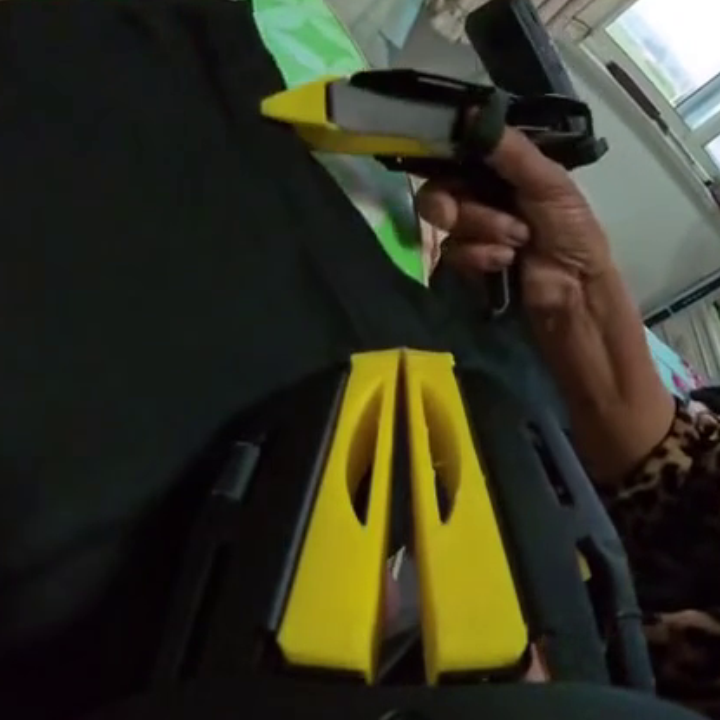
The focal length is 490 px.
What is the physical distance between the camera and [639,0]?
146.5cm

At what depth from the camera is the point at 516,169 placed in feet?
0.667

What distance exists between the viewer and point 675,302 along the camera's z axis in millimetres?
2119

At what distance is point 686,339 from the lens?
211.9 centimetres

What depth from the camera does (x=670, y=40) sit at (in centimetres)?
159.1

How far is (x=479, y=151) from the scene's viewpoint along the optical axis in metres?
0.199

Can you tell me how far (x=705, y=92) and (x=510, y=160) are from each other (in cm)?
244.3

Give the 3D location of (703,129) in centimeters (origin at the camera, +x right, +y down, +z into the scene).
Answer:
(156.9, -107.0, 175.8)

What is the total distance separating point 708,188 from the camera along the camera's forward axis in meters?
1.849

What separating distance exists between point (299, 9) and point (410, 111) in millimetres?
281

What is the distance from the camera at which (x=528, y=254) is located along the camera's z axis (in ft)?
0.758

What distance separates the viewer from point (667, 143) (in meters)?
1.677

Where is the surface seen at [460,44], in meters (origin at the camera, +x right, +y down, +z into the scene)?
(0.325, -1.049, 1.405)

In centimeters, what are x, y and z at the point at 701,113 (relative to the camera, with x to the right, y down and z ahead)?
(158.5, -116.0, 176.7)

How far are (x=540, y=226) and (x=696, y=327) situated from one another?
249.4 cm
